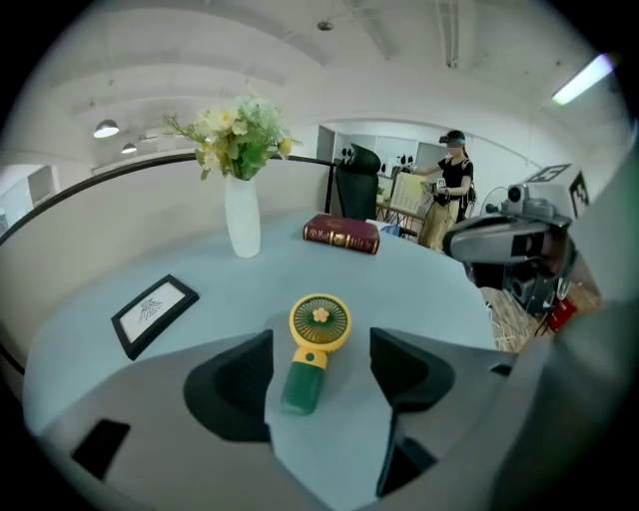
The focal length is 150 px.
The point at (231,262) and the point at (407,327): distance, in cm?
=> 38.2 centimeters
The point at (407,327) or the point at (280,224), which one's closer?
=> the point at (407,327)
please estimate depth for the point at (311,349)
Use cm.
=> 15.2 centimeters
